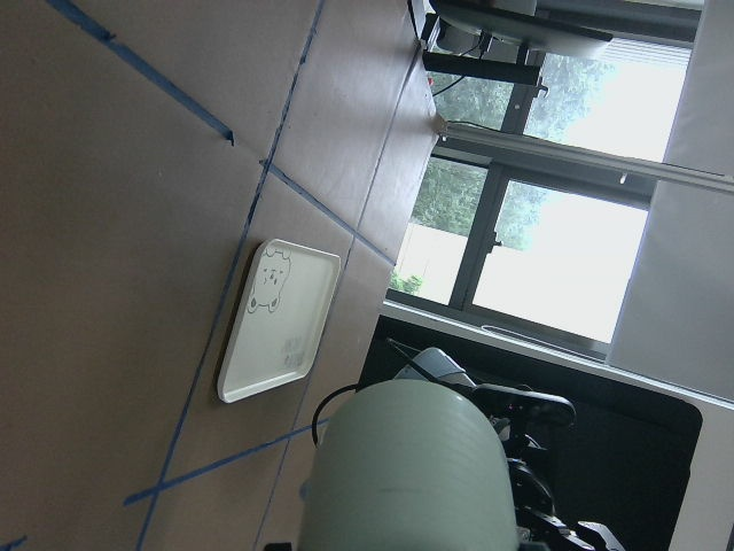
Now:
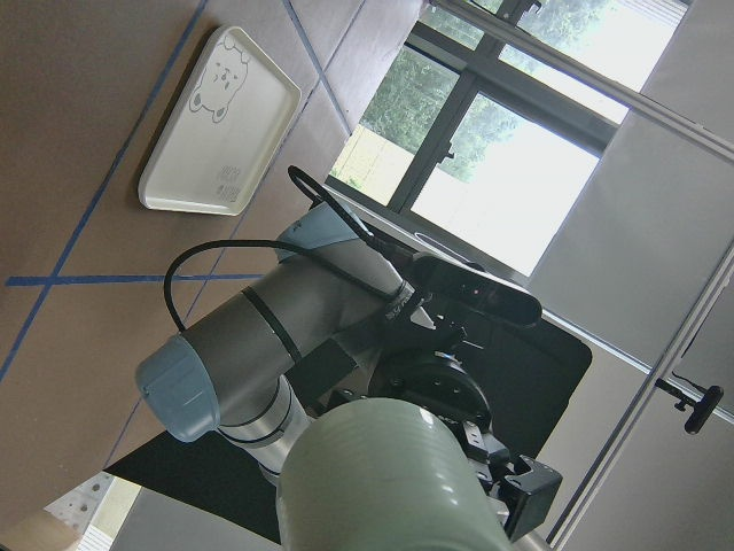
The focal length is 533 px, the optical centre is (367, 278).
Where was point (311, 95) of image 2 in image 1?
[350, 253]
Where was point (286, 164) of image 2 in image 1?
[341, 315]
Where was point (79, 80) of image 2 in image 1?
[159, 332]
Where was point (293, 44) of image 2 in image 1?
[323, 224]
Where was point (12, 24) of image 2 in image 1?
[106, 318]
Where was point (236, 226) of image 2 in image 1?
[307, 383]
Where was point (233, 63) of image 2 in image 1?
[277, 263]
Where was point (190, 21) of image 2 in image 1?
[236, 252]
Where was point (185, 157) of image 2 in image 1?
[251, 349]
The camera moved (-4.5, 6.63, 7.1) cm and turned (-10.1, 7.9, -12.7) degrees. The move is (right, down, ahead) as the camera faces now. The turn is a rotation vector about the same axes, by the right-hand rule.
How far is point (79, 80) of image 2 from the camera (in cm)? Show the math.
Same point in image 1: (159, 332)
Lens distortion: small
Corrected for the turn = (159, 332) rotated by (10.1, -7.9, 12.7) degrees = (71, 180)
Parallax in y = 180 - 80 = 100 px
Pixels from centre = 180 - 278 = -98 px
Depth = (focal length · move down - pixels from centre · move ahead) / parallax = (533 · 6.63 - (-98) · 7.1) / 100 = (3533.79 - (-695.8)) / 100 = 4229.59 / 100 = 42.3 cm
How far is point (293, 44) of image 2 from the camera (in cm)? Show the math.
Same point in image 1: (323, 224)
Lens distortion: small
Corrected for the turn = (323, 224) rotated by (10.1, -7.9, 12.7) degrees = (270, 107)
Parallax in y = 107 - 44 = 63 px
Pixels from centre = 107 - 278 = -171 px
Depth = (focal length · move down - pixels from centre · move ahead) / parallax = (533 · 6.63 - (-171) · 7.1) / 63 = (3533.79 - (-1214.1)) / 63 = 4747.89 / 63 = 75.4 cm
